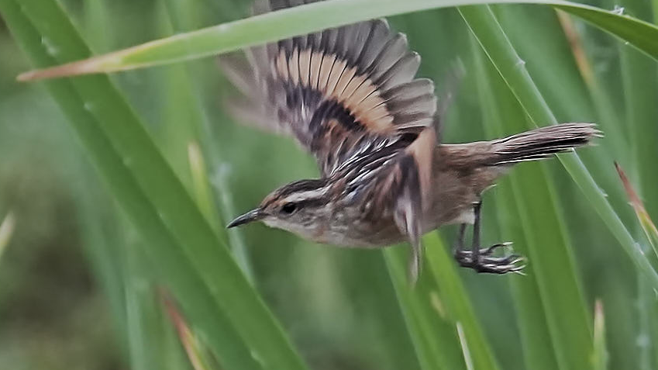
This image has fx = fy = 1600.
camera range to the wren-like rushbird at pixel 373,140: 0.56 m
